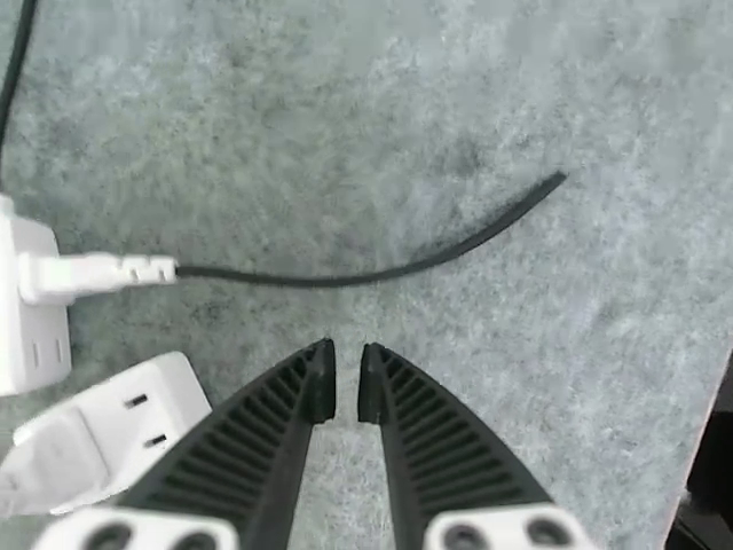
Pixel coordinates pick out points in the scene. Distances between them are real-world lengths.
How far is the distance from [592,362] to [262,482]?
0.120m

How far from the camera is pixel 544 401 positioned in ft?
0.543

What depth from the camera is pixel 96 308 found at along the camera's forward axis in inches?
6.43

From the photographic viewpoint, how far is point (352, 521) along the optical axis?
16.3 centimetres

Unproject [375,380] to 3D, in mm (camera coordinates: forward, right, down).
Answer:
(116, -1, 24)

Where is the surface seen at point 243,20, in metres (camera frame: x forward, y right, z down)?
(0.167, -0.043, -0.082)

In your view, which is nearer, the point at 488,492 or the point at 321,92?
the point at 488,492

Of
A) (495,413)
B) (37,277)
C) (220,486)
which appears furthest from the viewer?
(495,413)

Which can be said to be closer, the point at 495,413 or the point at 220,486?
the point at 220,486

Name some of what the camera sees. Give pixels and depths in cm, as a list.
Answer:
- spare white socket [110,424]: 14.1 cm
- plug [92,273]: 14.5 cm

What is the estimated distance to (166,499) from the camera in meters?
0.077

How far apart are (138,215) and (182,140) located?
0.092 feet

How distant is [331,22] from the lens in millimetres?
168

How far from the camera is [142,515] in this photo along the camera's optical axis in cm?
7.4

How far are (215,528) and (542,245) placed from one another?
0.130 metres

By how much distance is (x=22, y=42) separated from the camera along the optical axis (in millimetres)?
166

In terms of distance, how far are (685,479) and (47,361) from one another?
19.8cm

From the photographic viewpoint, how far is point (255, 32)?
16.7cm
